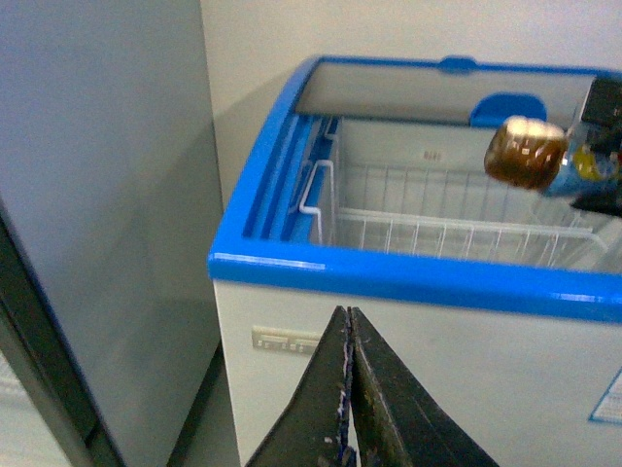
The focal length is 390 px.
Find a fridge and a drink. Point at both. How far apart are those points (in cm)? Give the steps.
Fridge: at (408, 277), depth ~ 26.0 cm
Drink: at (525, 152), depth ~ 30.9 cm
Offset in the image plane ~ 14.3 cm
Depth offset = 30.9 - 26.0 = 4.9 cm
Distance = sqrt(offset in the image plane**2 + depth offset**2) = sqrt(14.3**2 + 4.9**2) = 15.1 cm
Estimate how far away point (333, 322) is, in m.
0.09
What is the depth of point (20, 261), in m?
0.39
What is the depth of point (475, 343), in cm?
28.6
